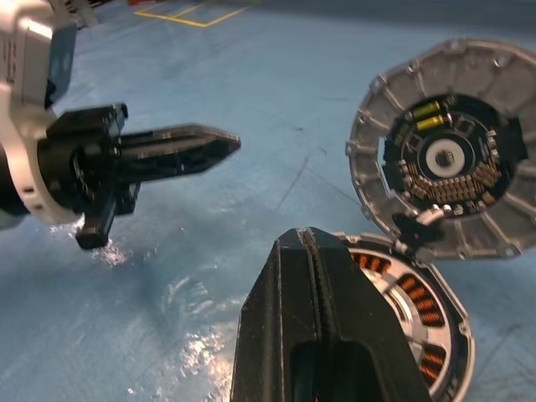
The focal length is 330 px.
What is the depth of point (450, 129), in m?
0.138
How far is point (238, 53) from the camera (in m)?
0.496
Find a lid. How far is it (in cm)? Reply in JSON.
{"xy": [441, 144], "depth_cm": 14.2}
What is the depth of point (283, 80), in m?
0.401
